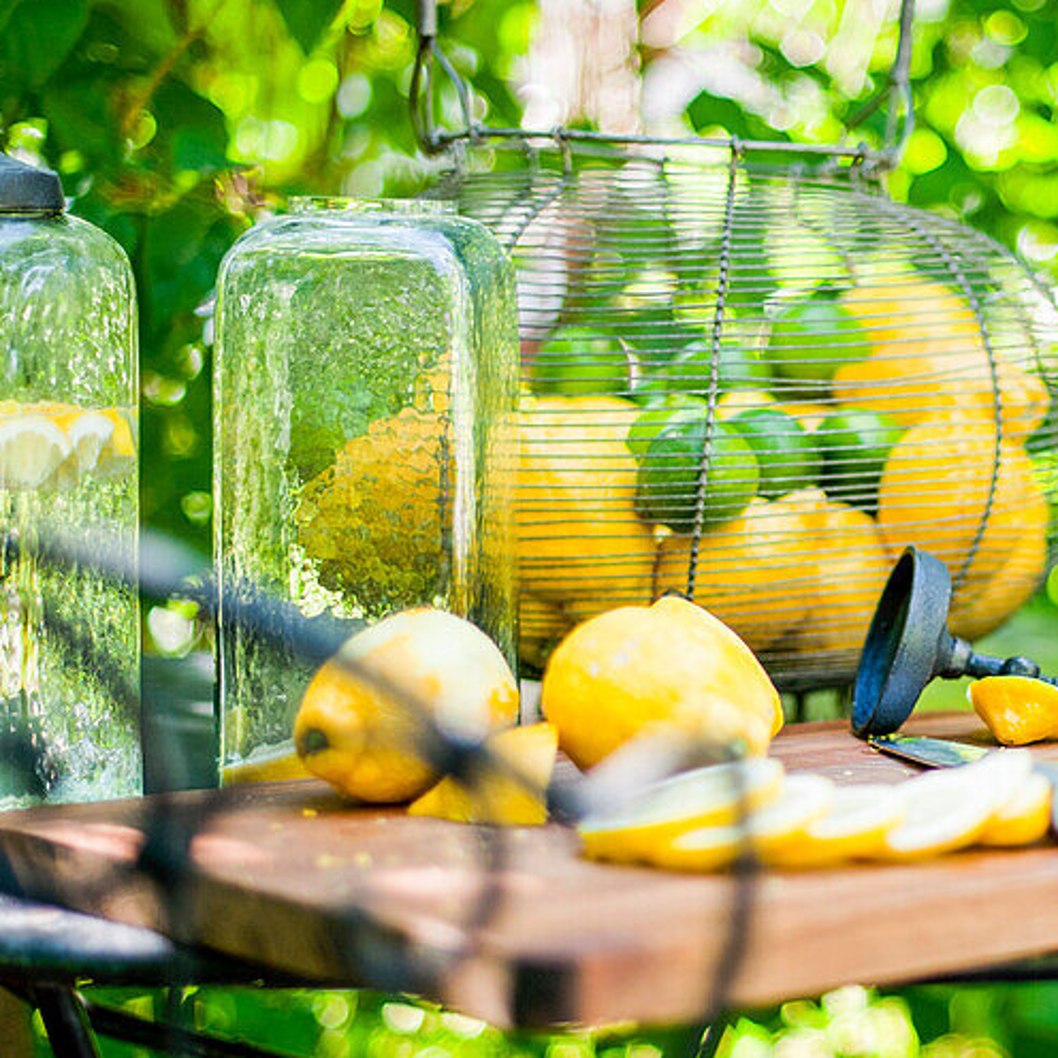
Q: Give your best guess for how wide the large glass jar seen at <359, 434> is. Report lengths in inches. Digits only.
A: 4.3
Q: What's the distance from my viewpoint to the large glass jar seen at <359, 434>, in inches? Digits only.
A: 40.4
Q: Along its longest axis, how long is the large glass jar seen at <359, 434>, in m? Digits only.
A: 0.200
